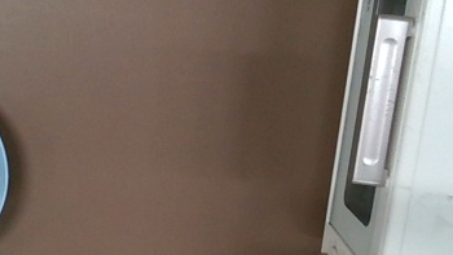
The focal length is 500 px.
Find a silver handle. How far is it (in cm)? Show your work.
Pixel: (394, 29)
Edge pixels: (369, 184), (395, 15)
Span in pixels = √((395 - 369)² + (184 - 15)²) = 171 px
Real span ≈ 13.2 cm
Distance from the camera = focal length × real span / span in pixels = 500 × 13.2 / 171 = 38.6 cm
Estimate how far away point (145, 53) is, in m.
0.577
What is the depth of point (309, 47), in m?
0.569
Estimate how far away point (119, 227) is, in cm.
60.9
